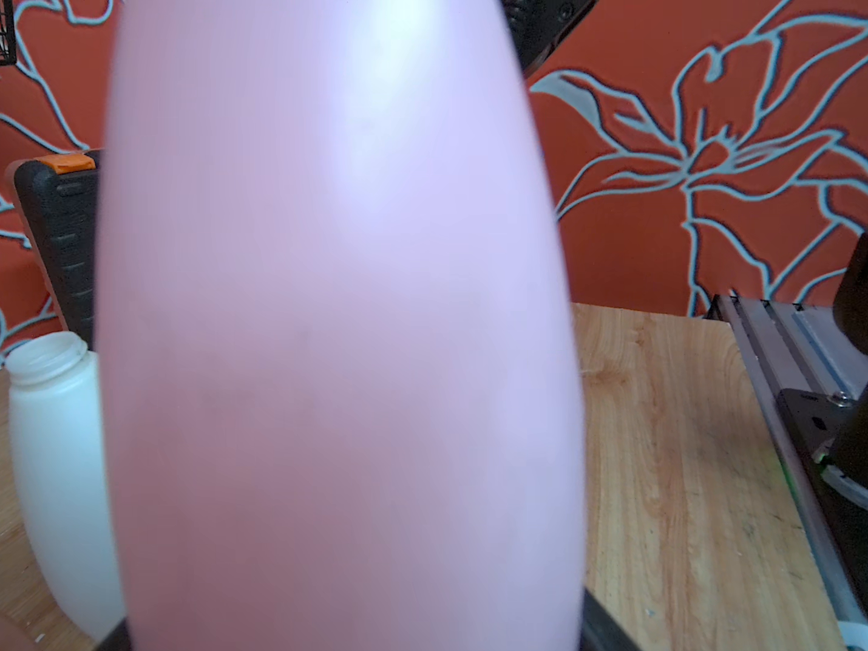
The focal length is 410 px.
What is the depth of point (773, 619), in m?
0.20
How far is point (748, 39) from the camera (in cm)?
40.5
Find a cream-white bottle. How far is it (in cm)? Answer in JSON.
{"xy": [53, 398], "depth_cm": 15.6}
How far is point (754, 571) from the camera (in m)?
0.22
